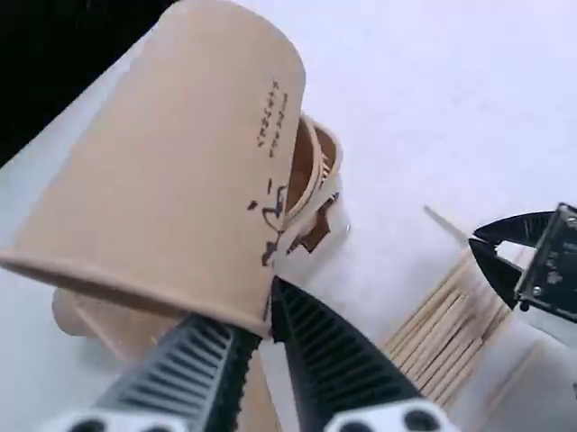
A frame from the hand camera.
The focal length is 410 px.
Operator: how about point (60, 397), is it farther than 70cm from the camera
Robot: No.
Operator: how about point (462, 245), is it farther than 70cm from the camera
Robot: No.
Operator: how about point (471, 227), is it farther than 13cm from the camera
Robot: Yes.
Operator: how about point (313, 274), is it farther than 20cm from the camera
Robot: Yes.
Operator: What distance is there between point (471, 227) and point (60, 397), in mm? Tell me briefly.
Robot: Going straight from point (471, 227) to point (60, 397) covers 394mm.
